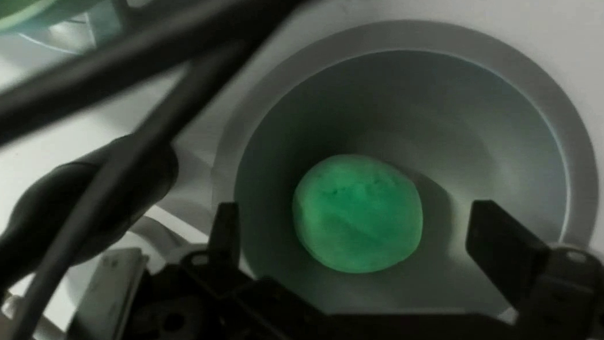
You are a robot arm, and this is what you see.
Q: Is the gap between the camera and the surface at [571, 104] smaller than 40 centimetres? Answer in JSON.
A: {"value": true}
Q: The surface at [476, 298] from the surface at [331, 260], distance? Give it in centimeters. Answer in JSON.
A: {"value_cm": 7.1}
Q: Which is further into the scene, the surface at [83, 137] or the surface at [177, 0]? Answer in JSON.
A: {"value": "surface at [83, 137]"}
Q: Calculate the distance from the surface at [334, 297] to the surface at [177, 0]. Give it in centimeters. Answer in JSON.
A: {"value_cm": 15.9}
Q: Find the distance between the surface at [476, 298] and the camera. Give it in centimeters. Answer in JSON.
A: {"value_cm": 20.6}
Q: Guess how far the surface at [334, 297] is from the lens. Give it in centimeters. Answer in JSON.
A: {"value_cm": 22.1}
Q: How far does the surface at [556, 3] lie from the point of view of this shot? Give it in centimeters. Answer in JSON.
A: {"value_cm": 16.5}
